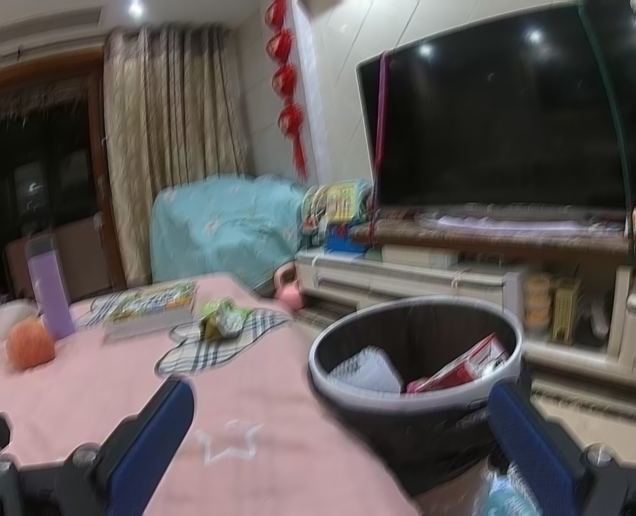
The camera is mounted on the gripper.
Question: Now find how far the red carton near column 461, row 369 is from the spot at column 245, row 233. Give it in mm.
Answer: 1700 mm.

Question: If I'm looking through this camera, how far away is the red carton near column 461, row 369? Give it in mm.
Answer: 243 mm.

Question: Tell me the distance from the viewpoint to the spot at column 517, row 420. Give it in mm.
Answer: 80 mm.

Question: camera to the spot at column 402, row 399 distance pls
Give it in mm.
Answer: 224 mm.

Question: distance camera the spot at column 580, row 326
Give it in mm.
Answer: 895 mm.

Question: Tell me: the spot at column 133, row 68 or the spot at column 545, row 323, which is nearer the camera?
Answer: The spot at column 545, row 323.

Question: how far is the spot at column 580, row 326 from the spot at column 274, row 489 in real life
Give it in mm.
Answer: 1128 mm.

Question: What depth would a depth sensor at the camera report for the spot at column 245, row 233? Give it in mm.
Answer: 1855 mm.

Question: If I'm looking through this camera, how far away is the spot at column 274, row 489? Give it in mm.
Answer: 187 mm.

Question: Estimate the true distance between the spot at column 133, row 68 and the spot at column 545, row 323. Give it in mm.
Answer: 2958 mm.

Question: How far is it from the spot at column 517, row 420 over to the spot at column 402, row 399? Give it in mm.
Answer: 153 mm.

